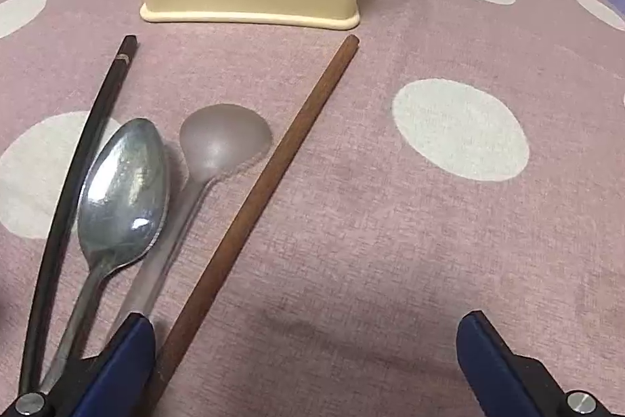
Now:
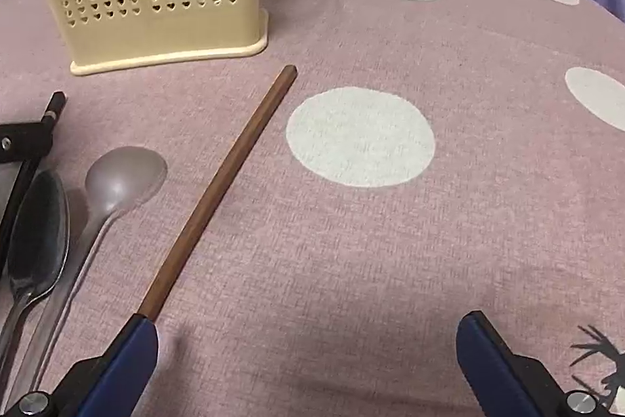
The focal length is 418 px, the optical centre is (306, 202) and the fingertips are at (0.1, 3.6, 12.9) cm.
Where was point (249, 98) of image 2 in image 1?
[350, 73]
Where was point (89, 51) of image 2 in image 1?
out of view
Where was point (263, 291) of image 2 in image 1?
[391, 274]
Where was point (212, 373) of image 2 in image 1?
[344, 359]
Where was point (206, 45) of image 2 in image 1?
[300, 12]
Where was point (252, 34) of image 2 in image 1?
[349, 9]
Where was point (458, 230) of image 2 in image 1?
[554, 231]
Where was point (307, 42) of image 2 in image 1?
[399, 26]
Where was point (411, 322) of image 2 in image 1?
[522, 314]
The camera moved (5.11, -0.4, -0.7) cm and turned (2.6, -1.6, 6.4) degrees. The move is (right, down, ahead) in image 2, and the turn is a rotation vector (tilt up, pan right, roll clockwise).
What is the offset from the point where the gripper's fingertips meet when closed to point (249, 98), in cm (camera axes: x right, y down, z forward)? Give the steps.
In image 1: (350, 73)
Lens distortion: small
Without the rotation = (350, 73) rotated by (-2.6, 1.6, -6.4) degrees = (348, 88)
Disparity in x = 348 − 249 = 99 px
Pixels from centre = 348 − 306 = 42 px
Depth = (focal length × move right − pixels from centre × move ahead) / disparity = (418 × 5.11 − 42 × (-0.7)) / 99 = (2135.98 − (-29.4)) / 99 = 2165.38 / 99 = 21.9 cm
Right of the camera ≈ -3.1 cm
Down from the camera ≈ -5.6 cm
From the fingertips = (right, down, depth) − fingertips = (-3.1, -5.6, 21.9) − (0.1, 3.6, 12.9) = (-3.2, -9.2, 9.0) cm
Between the fingers? no
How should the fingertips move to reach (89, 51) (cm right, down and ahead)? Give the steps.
In image 1: out of view, so can't triangulate
Estimated depth ≈ 22.6 cm
Right of the camera ≈ -13.7 cm
Down from the camera ≈ -9.6 cm
From the fingertips = (right, down, depth) − fingertips = (-13.7, -9.6, 22.6) − (0.1, 3.6, 12.9) = (-13.8, -13.2, 9.7) cm
Between the fingers? no
